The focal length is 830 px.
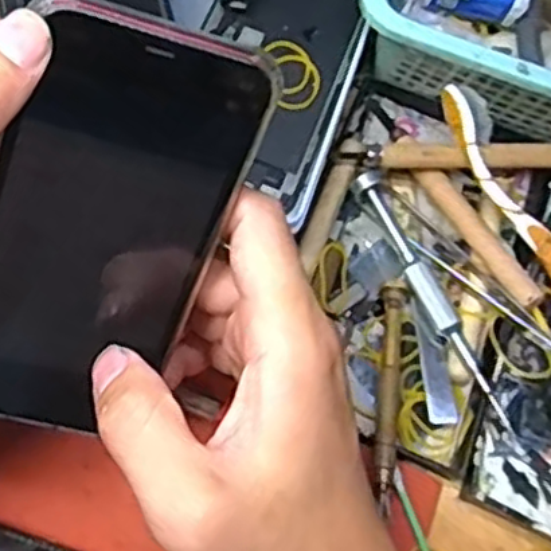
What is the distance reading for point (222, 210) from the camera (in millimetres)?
262

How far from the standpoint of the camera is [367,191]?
400 millimetres

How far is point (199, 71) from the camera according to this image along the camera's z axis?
23.6cm

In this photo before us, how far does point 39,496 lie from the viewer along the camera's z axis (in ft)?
1.120

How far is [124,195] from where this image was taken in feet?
0.839

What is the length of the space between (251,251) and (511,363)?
0.555 feet

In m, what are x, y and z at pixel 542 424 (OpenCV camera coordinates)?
(0.108, 0.059, 0.373)

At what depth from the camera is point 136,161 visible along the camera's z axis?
9.82 inches

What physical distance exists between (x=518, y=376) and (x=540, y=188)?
0.319 ft

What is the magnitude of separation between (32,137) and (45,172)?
0.013 metres

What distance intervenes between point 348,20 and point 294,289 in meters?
0.203

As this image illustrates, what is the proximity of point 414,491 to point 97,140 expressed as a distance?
21.4cm

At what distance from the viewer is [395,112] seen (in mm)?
438

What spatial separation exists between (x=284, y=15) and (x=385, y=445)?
20.6 centimetres

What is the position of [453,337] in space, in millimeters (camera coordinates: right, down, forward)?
(75, 25, 379)

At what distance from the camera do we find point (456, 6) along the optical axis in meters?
0.411

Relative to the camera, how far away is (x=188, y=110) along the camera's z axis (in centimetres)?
24.2

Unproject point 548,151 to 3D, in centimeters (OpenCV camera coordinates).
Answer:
(12.7, -6.0, 40.8)
